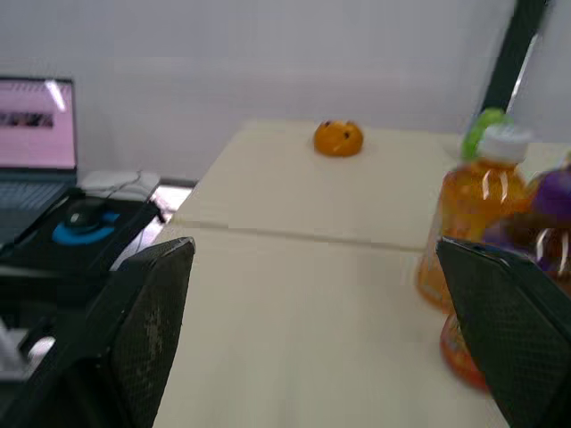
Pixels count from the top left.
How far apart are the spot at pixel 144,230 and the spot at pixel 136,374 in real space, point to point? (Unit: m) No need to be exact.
0.65 m
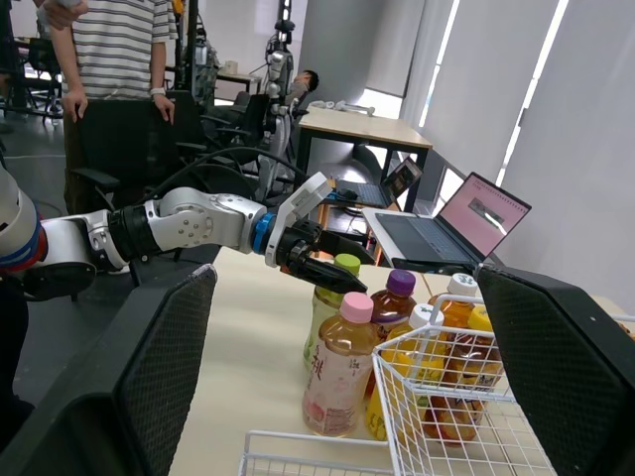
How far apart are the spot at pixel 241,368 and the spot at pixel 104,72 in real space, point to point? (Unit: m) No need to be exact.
1.36 m
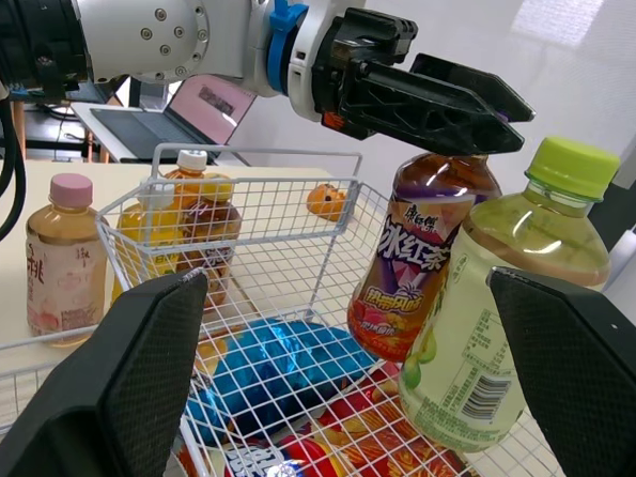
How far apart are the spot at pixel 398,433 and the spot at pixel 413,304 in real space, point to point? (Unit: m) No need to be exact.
0.11 m
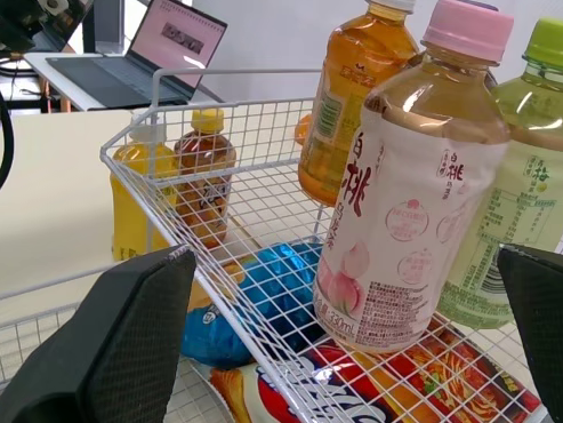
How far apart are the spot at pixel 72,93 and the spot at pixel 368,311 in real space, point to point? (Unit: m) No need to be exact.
1.07 m
